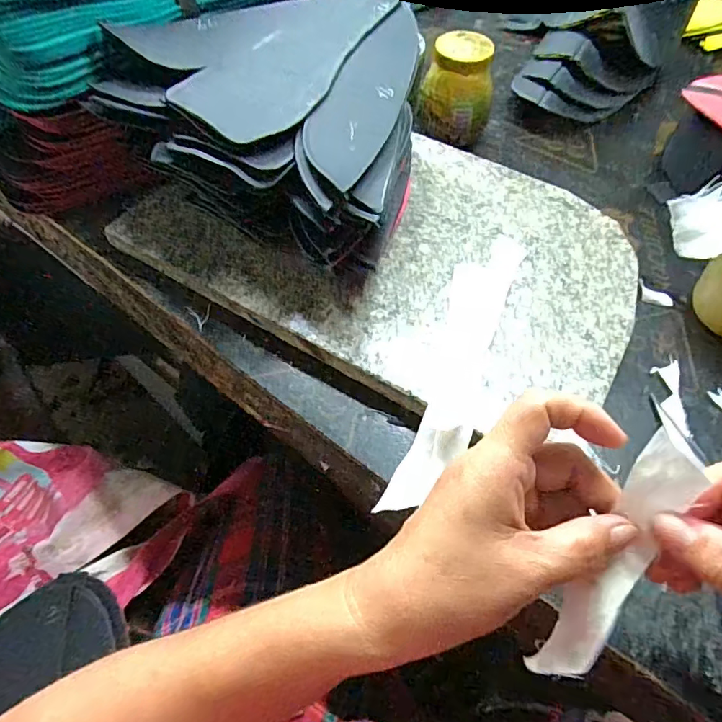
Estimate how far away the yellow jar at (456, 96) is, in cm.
49.3
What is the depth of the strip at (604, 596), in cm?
21.5
